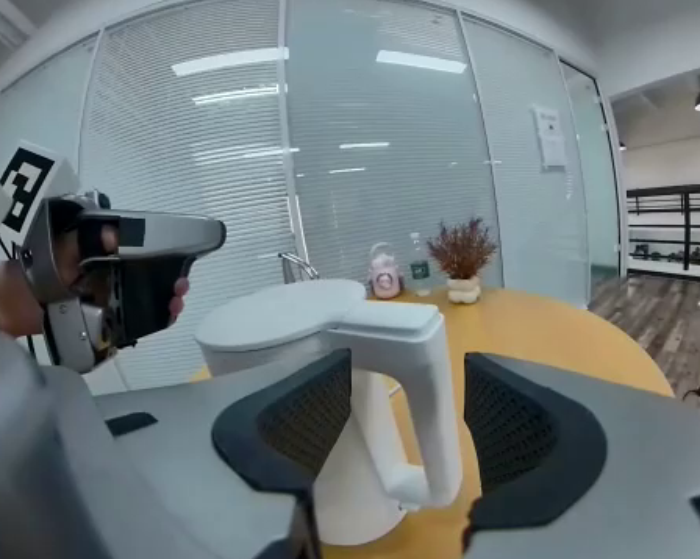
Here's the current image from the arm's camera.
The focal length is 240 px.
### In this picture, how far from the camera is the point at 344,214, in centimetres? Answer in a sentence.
The point at 344,214 lies at roughly 100.0 cm from the camera.

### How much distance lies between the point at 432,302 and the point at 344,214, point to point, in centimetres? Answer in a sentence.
A string stretched from the point at 432,302 to the point at 344,214 would measure 52.4 cm.

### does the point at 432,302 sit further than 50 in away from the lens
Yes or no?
No.

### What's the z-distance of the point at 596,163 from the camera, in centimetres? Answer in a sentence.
From the lens, the point at 596,163 is about 126.5 cm away.

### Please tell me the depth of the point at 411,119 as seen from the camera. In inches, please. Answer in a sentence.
Along the camera's viewing axis, the point at 411,119 is 37.2 in out.

